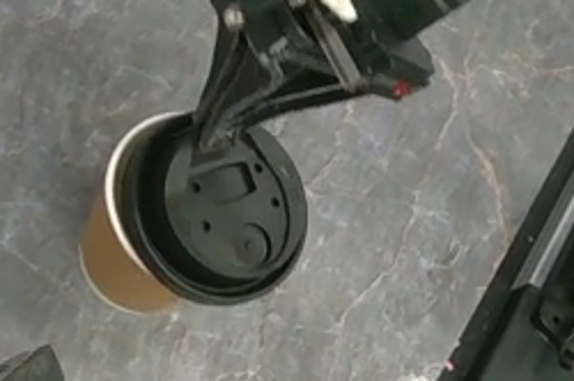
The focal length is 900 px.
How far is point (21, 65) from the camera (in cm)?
48.5
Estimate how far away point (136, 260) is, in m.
0.390
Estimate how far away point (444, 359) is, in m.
0.571
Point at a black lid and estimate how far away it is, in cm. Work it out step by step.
Position in the image: (212, 221)
Edge pixels: (175, 120), (254, 297)
Size in pixels = √((254 - 175)² + (297 - 120)²) = 194 px
True size ≈ 8.4 cm
Distance = focal length × true size / size in pixels = 900 × 8.4 / 194 = 39.0 cm
